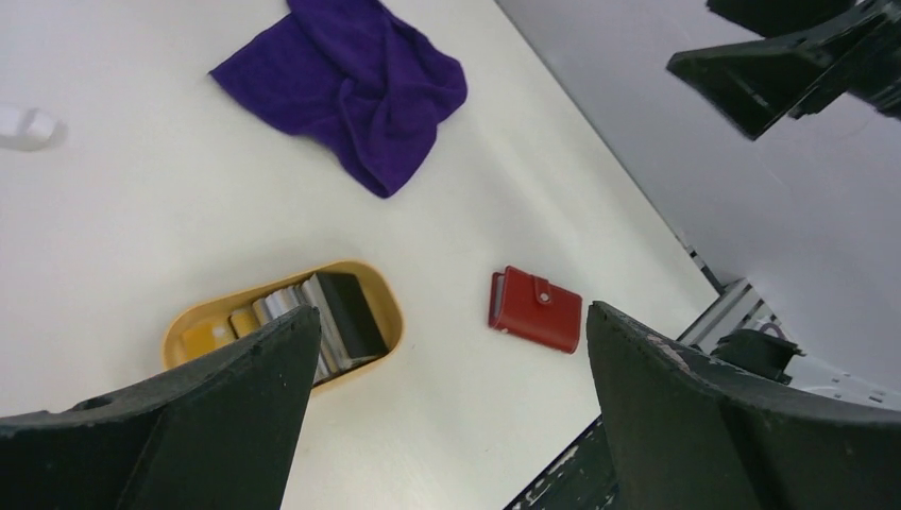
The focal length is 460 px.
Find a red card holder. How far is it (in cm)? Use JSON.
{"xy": [533, 308], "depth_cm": 51.7}
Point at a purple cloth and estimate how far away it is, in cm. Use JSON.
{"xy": [342, 77], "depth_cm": 56.4}
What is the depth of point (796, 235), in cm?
66.5
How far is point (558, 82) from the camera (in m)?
0.848
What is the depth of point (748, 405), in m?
0.068
